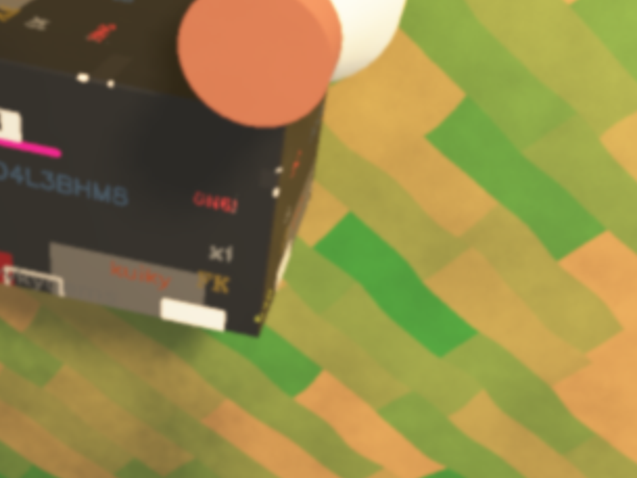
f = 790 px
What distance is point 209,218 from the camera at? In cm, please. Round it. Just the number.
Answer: 24
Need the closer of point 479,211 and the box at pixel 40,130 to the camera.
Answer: box at pixel 40,130
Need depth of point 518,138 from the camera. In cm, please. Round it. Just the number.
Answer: 30
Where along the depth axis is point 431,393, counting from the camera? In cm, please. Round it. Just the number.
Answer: 39
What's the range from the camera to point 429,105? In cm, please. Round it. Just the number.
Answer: 30
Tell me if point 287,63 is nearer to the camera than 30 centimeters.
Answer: Yes.
